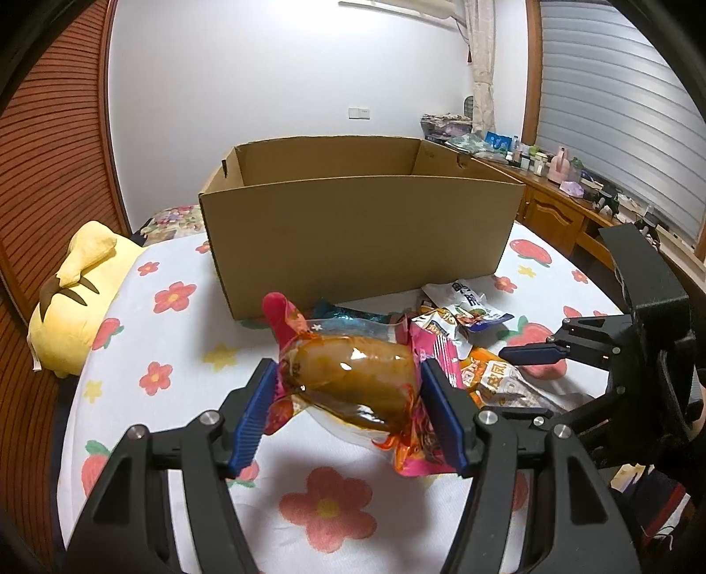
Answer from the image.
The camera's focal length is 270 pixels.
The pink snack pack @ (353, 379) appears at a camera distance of 91 mm.
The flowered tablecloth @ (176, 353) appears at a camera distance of 200 mm.
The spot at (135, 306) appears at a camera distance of 240 mm.
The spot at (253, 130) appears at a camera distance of 1610 mm.
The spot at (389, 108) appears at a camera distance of 1778 mm.
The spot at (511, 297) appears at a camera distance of 276 mm.
